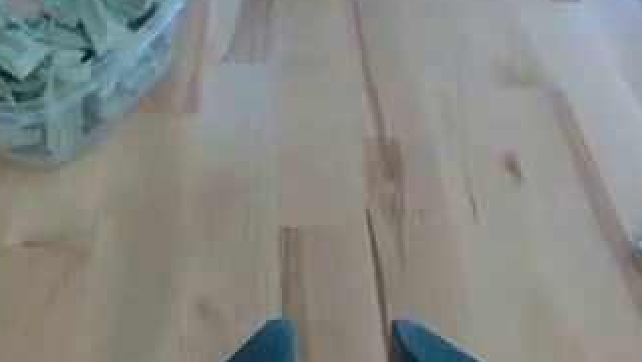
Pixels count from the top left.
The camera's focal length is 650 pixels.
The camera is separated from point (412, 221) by 0.323 m.
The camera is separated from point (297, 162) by 0.346 m.
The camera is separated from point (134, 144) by 0.346 m.
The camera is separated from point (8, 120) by 0.303 m.
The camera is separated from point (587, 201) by 0.343 m.
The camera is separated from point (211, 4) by 0.441 m.
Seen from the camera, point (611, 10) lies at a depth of 0.473 m.
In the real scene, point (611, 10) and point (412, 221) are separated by 0.257 m, point to point.
